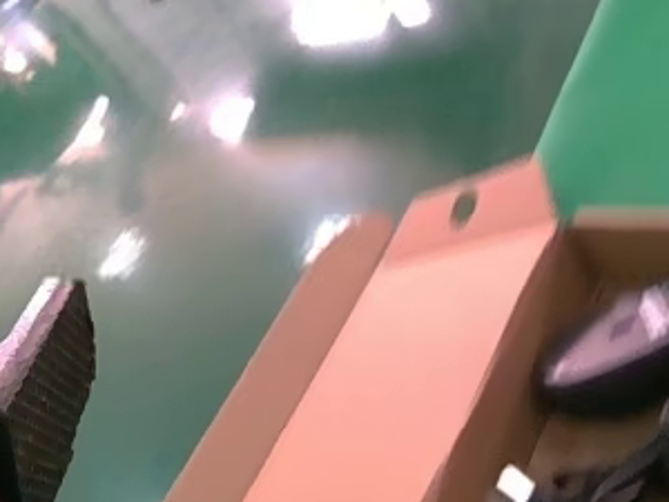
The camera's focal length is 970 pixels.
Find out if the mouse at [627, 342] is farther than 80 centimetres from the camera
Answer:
Nope
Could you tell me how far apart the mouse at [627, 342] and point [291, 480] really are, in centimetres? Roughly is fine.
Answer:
21 centimetres
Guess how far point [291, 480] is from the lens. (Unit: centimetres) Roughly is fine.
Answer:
55 centimetres
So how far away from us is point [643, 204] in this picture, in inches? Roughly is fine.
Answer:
23 inches
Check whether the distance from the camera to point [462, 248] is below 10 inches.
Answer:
Nope
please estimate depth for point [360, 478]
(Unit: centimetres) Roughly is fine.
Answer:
51 centimetres
